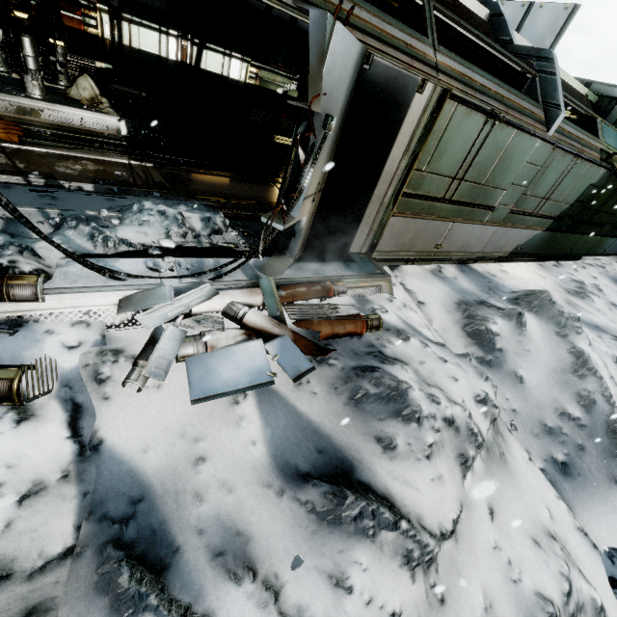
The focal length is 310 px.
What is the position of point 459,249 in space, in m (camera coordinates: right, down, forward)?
(3.47, -1.36, 7.10)

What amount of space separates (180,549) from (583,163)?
1014 centimetres

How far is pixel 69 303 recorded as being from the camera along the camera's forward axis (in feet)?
9.96

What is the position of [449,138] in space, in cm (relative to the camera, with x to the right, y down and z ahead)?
(219, -264, 479)

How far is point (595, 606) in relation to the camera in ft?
9.93

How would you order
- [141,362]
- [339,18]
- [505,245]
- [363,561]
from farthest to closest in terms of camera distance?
[505,245]
[339,18]
[141,362]
[363,561]

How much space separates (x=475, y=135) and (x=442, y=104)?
3.35 ft

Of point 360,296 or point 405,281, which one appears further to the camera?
point 405,281

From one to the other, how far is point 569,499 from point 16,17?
42.5 ft

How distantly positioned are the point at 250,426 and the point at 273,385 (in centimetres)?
55

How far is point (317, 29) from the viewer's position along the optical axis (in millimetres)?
2396

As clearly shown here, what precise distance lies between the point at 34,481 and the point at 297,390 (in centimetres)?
216

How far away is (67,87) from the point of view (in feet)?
27.6

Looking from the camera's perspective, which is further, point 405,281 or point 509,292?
point 509,292

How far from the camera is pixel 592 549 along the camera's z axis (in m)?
3.71

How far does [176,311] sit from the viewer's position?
10.5 ft

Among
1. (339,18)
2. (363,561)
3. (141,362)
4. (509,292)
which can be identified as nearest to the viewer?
(363,561)

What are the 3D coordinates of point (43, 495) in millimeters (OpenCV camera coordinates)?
(-1778, 1253, 2072)

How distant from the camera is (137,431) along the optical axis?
8.62 ft

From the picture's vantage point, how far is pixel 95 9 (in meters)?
7.85

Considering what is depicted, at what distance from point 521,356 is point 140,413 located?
5.75 m

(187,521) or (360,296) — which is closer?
(187,521)

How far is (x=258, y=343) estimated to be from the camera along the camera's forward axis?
3283 millimetres
